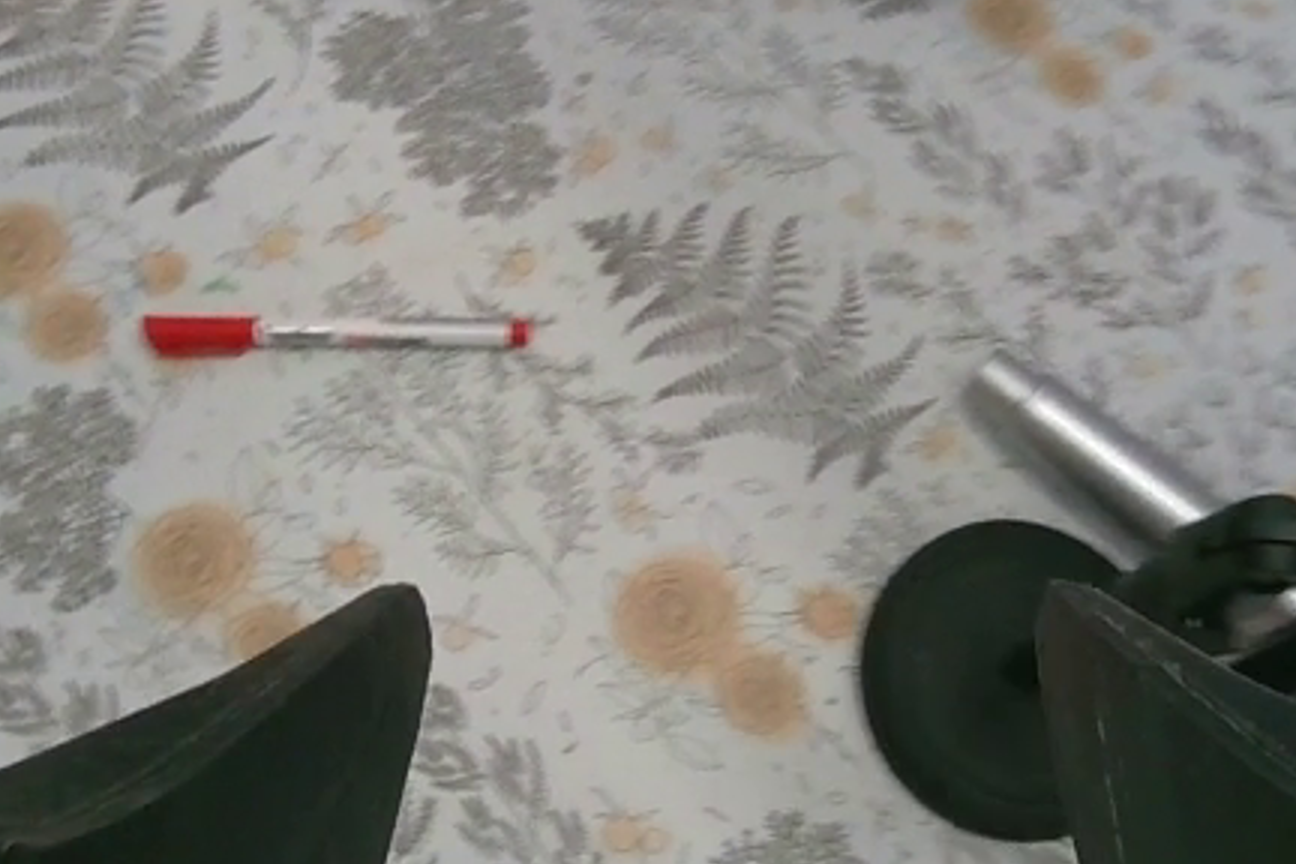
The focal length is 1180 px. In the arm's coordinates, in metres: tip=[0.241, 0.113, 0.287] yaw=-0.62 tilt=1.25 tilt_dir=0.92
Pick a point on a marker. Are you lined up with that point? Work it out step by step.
Marker: pixel (181, 337)
Going straight down, the gripper lands at: (656, 804)
Error right in the picture ≈ -0.182 m
Error up in the picture ≈ 0.162 m
Picture right, in the arm's axes = (cos(yaw), sin(yaw)) = (cos(-0.62), sin(-0.62)) = (0.814, -0.581)
Picture up, in the arm's axes = (-sin(yaw), cos(yaw)) = (0.581, 0.814)
Move = error right × picture right + error up × picture up = -0.182 × (0.814, -0.581) + 0.162 × (0.581, 0.814) = (-0.054, 0.238) m
Goal = tip + move = (0.241, 0.113) + (-0.054, 0.238) = (0.187, 0.351) m
Length of the move = √((-0.054)² + 0.238²) = 0.244 m
Lined up (within 0.02 m)? 0.244 ≥ 0.02, so no
